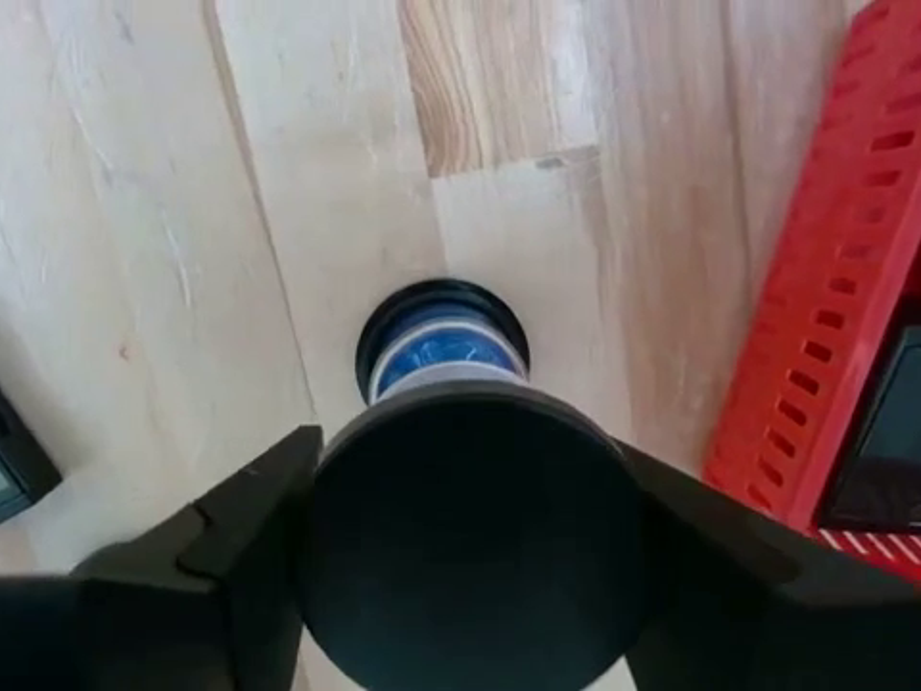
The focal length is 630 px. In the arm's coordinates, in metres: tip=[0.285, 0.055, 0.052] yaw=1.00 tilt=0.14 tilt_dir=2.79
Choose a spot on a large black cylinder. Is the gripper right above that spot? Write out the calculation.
Large black cylinder: at (469, 528)
Where the gripper would land: (453, 457)
Gap right in the image ≈ -0.001 m
Gap up in the image ≈ 0.005 m, ignoring height (the point only appears below the landing spot because of the viewpoint)
Image right, in the arm's axes = (cos(yaw), sin(yaw)) = (cos(1.00), sin(1.00)) = (0.540, 0.841)
Image up, in the arm's axes = (-sin(yaw), cos(yaw)) = (-0.841, 0.540)
Move = gap right * image right + gap up * image up = -0.001 * (0.540, 0.841) + 0.005 * (-0.841, 0.540) = (-0.005, 0.002) m
New position = tip + move = (0.285, 0.055) + (-0.005, 0.002) = (0.280, 0.057) m
Length of the move = sqrt((-0.005)^2 + 0.002^2) = 0.005 m
Lined up (within 0.02 m)? 0.005 < 0.02, so yes
